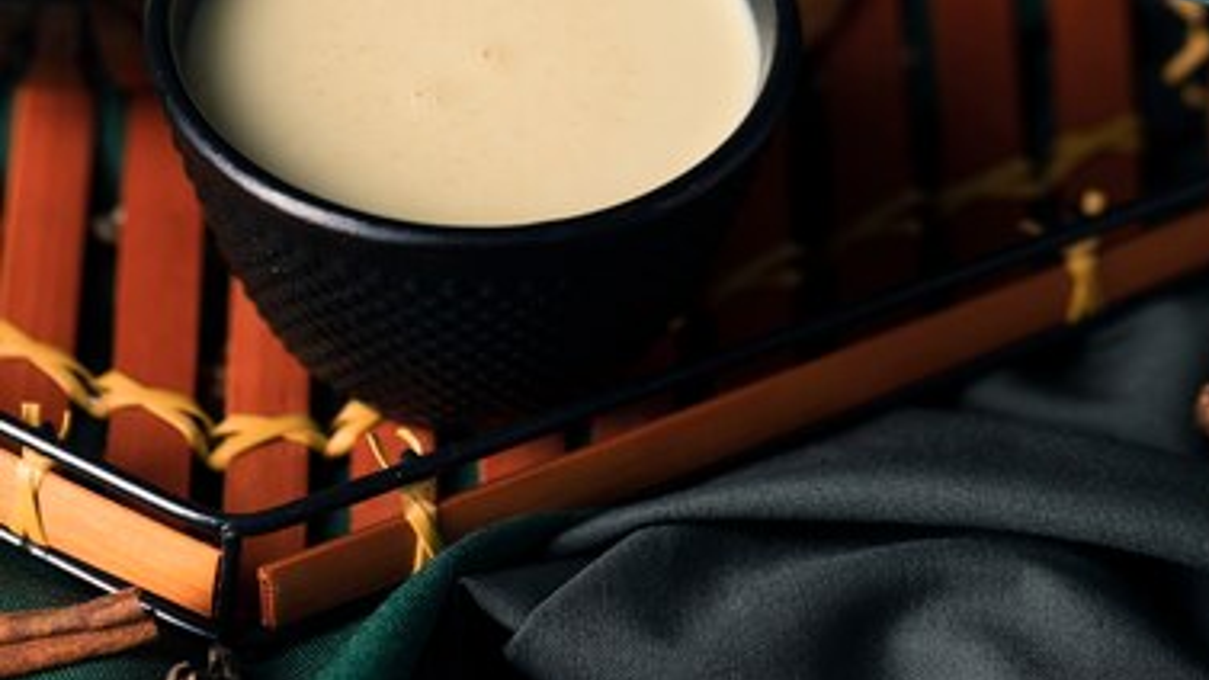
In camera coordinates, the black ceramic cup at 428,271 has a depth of 20.5 in.
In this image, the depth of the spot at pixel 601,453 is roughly 21.7 in.
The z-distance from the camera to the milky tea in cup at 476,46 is 21.8 in.
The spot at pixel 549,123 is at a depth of 21.5 in.
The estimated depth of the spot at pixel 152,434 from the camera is 21.9 in.
